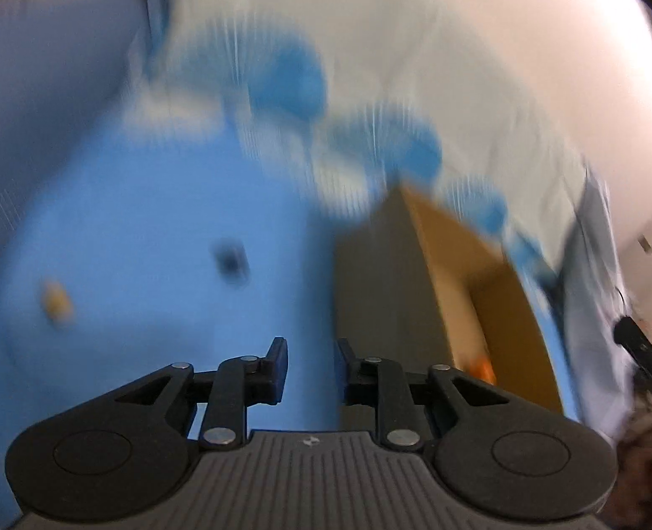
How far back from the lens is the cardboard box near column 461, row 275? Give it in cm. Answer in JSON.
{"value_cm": 50.5}
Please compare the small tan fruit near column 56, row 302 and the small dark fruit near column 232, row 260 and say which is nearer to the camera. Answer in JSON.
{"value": "small tan fruit"}
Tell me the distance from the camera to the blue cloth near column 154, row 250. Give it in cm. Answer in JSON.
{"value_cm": 27.4}
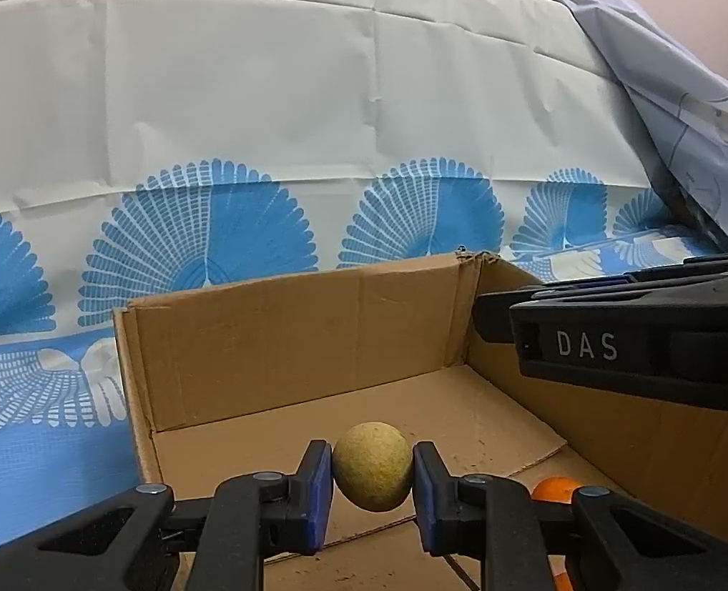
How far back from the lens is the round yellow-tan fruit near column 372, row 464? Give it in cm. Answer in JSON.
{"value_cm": 13.4}
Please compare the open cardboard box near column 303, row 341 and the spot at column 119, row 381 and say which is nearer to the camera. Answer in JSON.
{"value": "open cardboard box near column 303, row 341"}
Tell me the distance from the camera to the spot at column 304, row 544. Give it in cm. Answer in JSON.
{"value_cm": 9.6}
